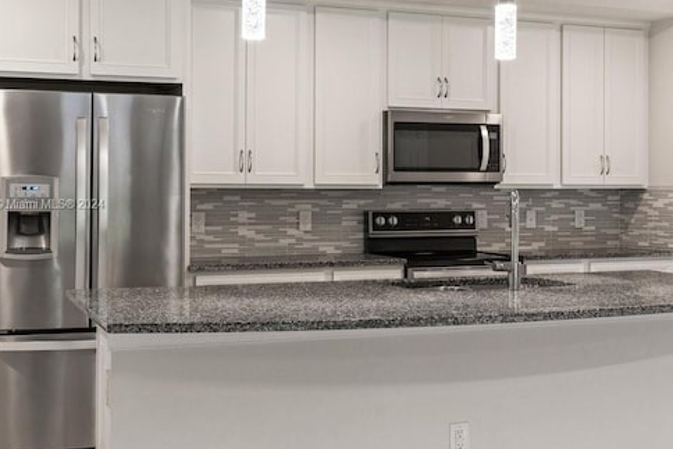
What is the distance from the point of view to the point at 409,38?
5045mm

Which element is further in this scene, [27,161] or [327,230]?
[327,230]

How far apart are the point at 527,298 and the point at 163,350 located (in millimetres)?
1207

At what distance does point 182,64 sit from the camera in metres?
4.41

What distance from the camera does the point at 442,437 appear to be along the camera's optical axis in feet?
9.67

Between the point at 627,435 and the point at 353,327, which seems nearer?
the point at 353,327

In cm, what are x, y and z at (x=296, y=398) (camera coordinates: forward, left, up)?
(280, 13, -56)

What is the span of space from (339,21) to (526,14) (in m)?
1.20

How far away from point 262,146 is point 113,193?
949mm

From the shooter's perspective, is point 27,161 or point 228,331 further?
point 27,161

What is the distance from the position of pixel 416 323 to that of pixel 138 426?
89cm

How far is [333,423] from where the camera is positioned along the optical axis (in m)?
2.84

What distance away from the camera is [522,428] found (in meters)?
3.04

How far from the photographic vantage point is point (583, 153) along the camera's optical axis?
5418 mm

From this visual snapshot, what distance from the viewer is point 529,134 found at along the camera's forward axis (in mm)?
5306

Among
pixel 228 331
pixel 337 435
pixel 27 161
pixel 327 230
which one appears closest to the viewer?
pixel 228 331

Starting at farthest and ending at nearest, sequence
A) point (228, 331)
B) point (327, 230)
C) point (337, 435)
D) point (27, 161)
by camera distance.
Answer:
1. point (327, 230)
2. point (27, 161)
3. point (337, 435)
4. point (228, 331)

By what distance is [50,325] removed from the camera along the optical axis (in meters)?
4.15

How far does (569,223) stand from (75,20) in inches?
134

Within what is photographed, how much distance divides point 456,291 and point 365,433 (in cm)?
66

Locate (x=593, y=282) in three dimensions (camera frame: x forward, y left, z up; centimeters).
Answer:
(333, -100, -23)

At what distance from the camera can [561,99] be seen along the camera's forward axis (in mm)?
5358

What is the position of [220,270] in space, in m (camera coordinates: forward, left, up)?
(4.47, 0.60, -0.24)
